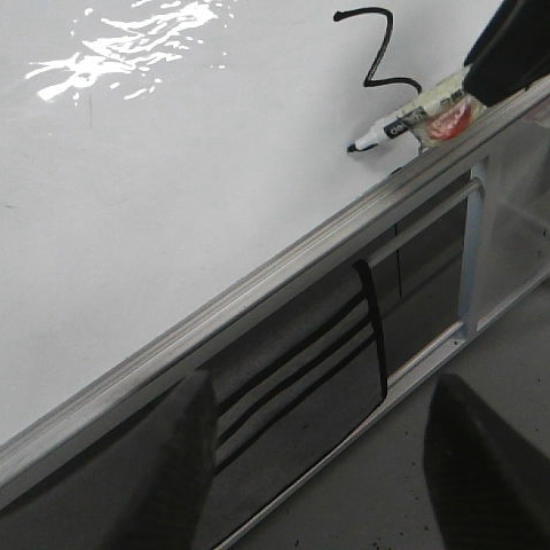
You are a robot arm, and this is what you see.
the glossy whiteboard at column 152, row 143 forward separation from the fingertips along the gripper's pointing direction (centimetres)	20.8
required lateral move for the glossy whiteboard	left
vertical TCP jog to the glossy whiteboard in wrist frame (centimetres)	2.0 up
